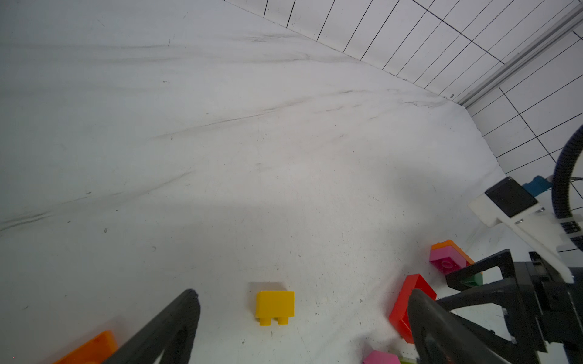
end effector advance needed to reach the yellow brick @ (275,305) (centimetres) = 5
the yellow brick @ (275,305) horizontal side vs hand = left
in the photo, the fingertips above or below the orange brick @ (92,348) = above
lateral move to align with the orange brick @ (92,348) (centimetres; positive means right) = -13
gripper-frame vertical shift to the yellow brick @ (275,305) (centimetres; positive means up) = -8
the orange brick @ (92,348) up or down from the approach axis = down
